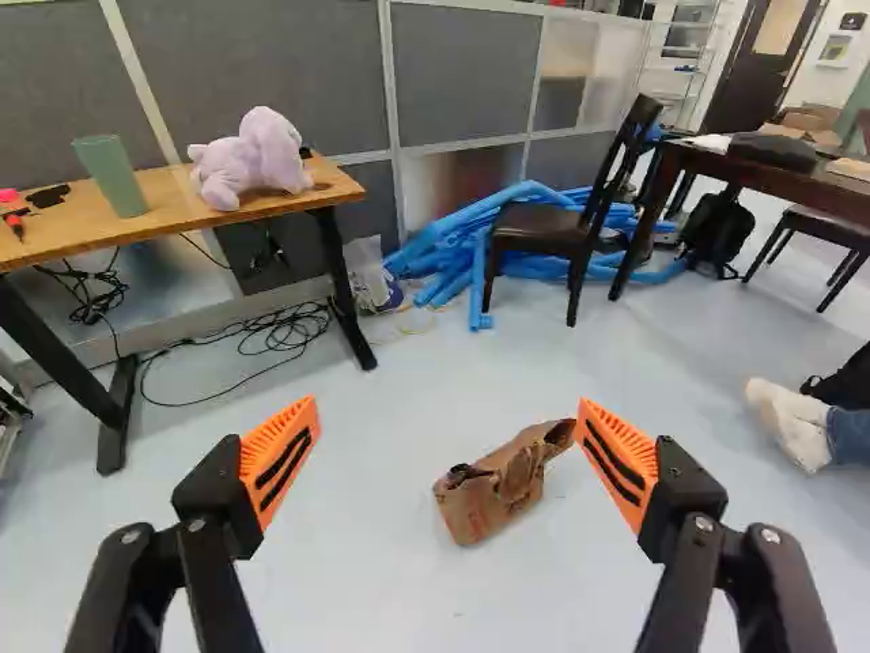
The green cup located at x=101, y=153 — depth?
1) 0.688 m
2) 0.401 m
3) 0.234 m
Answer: 1)
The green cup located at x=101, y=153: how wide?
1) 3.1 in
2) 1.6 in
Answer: 1)
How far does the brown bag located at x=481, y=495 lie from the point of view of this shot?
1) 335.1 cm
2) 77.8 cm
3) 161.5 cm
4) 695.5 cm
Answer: 2)
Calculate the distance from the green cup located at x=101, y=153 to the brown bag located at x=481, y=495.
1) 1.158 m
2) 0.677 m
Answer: 1)
